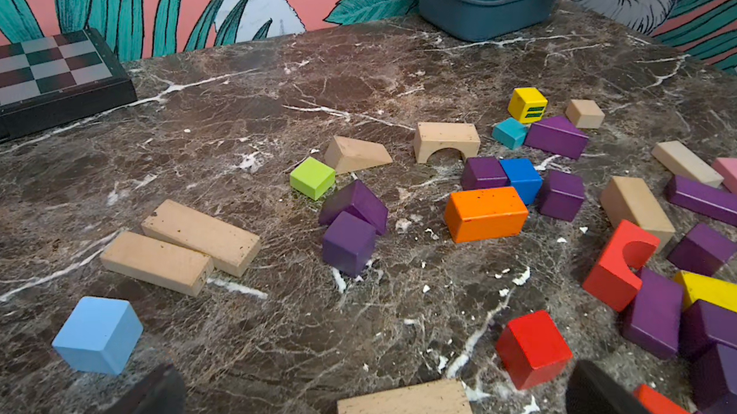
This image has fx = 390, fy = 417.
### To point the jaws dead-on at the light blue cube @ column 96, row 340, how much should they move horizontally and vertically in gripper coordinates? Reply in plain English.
It's 15.4 centimeters left and 9.6 centimeters down.

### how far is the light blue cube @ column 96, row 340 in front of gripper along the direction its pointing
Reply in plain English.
Close to 9.1 centimeters.

